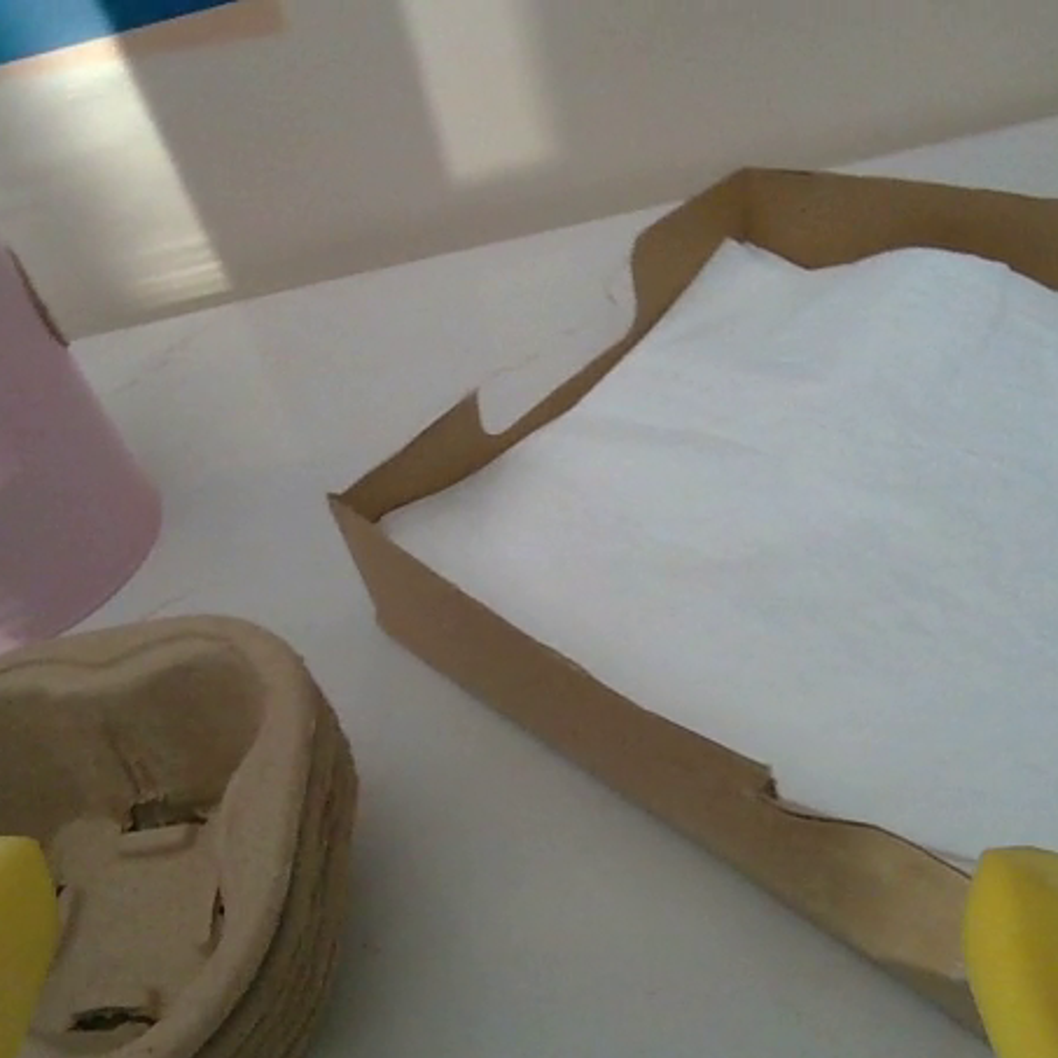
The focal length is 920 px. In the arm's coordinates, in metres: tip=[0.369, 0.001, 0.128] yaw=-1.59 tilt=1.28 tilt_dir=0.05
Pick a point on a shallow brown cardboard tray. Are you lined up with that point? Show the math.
Shallow brown cardboard tray: pixel (853, 876)
Where the gripper would land if lowered straight down: below the picture
Error right in the picture ≈ 0.048 m
Error up in the picture ≈ 0.036 m
Picture right, in the arm's axes = (cos(yaw), sin(yaw)) = (cos(-1.59), sin(-1.59)) = (-0.019, -1.000)
Picture up, in the arm's axes = (-sin(yaw), cos(yaw)) = (1.000, -0.019)
Move = error right · picture right + error up · picture up = 0.048 · (-0.019, -1.000) + 0.036 · (1.000, -0.019) = (0.035, -0.049) m
Target = tip + move = (0.369, 0.001) + (0.035, -0.049) = (0.404, -0.048) m
Length of the move = √(0.035² + (-0.049)²) = 0.060 m
Lined up (within 0.02 m)? 0.060 ≥ 0.02, so no
